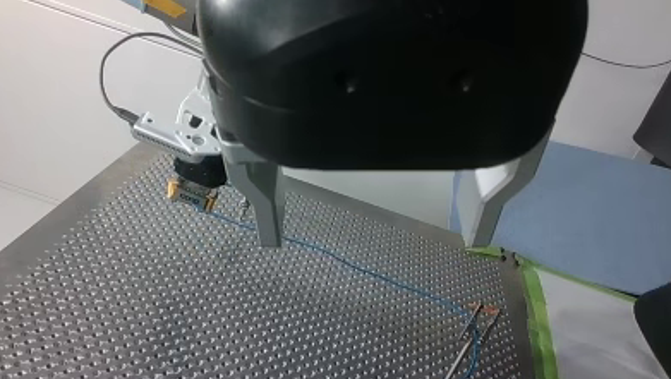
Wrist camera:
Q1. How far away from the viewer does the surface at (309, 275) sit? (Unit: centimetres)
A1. 85.3

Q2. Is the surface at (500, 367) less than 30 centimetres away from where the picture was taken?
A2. No.

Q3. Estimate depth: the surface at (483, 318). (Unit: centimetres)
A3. 89.0

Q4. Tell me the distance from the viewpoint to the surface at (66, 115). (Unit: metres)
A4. 1.657

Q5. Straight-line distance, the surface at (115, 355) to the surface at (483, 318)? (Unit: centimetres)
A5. 58.3

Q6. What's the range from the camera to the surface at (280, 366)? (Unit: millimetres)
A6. 678

